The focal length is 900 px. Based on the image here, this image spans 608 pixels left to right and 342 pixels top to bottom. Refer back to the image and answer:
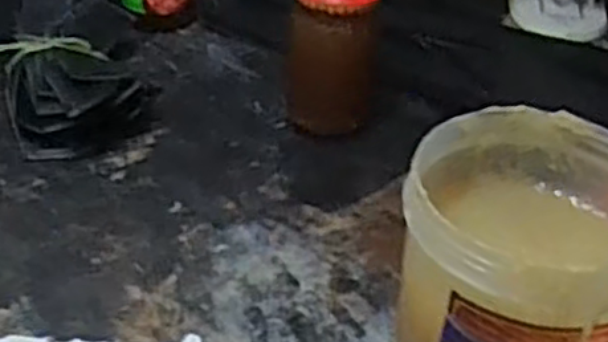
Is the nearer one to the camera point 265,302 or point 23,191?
point 265,302

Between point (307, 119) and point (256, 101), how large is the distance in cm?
6.0

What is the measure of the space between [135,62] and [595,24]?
393mm

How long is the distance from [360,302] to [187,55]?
0.295 meters

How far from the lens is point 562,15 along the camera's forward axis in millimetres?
789

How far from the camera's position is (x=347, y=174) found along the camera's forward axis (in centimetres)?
60.5

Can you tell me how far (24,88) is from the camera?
2.011ft

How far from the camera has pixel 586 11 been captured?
0.797 metres

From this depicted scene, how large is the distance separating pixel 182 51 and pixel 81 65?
10.0cm

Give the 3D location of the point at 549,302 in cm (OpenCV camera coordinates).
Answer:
(9.8, 5.3, 36.0)

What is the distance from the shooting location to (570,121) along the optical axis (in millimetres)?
435

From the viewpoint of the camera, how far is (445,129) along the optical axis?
42.5 cm

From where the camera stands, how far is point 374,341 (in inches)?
19.15

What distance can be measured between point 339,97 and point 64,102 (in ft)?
0.593

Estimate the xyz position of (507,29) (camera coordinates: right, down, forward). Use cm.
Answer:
(17.5, -12.1, 77.6)

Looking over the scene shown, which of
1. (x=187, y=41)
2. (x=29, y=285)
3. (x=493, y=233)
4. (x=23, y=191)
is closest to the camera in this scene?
(x=493, y=233)

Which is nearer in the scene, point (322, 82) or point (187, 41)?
point (322, 82)

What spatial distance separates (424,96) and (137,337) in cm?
29.6

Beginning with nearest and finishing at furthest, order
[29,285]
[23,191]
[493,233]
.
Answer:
1. [493,233]
2. [29,285]
3. [23,191]

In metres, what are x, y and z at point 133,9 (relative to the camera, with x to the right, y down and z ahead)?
(-0.138, -0.130, 0.733)

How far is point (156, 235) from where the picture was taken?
54.5 cm

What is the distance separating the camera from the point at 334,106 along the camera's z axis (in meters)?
0.616

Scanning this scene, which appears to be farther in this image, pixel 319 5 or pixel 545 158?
pixel 319 5
